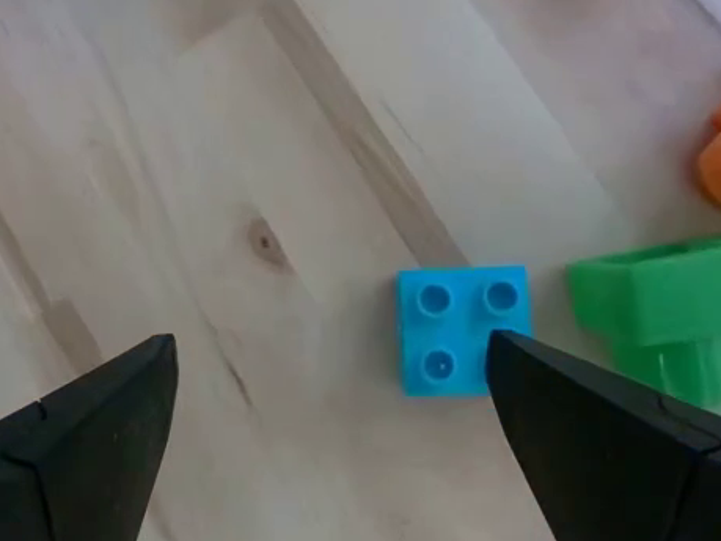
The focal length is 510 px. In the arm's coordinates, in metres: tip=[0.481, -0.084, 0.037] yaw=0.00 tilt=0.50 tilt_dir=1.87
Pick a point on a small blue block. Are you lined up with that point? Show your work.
Small blue block: at (461, 302)
Spot straight below the gripper: (354, 352)
Gap right in the image ≈ 0.027 m
Gap up in the image ≈ 0.013 m
Image right, in the arm's axes = (cos(yaw), sin(yaw)) = (cos(0.00), sin(0.00)) = (1.000, 0.000)
Image up, in the arm's axes = (-sin(yaw), cos(yaw)) = (0.000, 1.000)
Move = gap right · image right + gap up · image up = 0.027 · (1.000, 0.000) + 0.013 · (0.000, 1.000) = (0.027, 0.013) m
Goal = tip + move = (0.481, -0.084) + (0.027, 0.013) = (0.508, -0.071) m
Length of the move = √(0.027² + 0.013²) = 0.030 m
Lined up (within 0.02 m)? 0.030 ≥ 0.02, so no
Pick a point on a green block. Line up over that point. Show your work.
Green block: at (691, 302)
Spot straight below the gripper: (354, 352)
Gap right in the image ≈ 0.075 m
Gap up in the image ≈ 0.013 m
Image right, in the arm's axes = (cos(yaw), sin(yaw)) = (cos(0.00), sin(0.00)) = (1.000, 0.000)
Image up, in the arm's axes = (-sin(yaw), cos(yaw)) = (0.000, 1.000)
Move = gap right · image right + gap up · image up = 0.075 · (1.000, 0.000) + 0.013 · (0.000, 1.000) = (0.075, 0.013) m
Goal = tip + move = (0.481, -0.084) + (0.075, 0.013) = (0.556, -0.071) m
Length of the move = √(0.075² + 0.013²) = 0.076 m
Lined up before the move (within 0.02 m)? 0.076 ≥ 0.02, so no
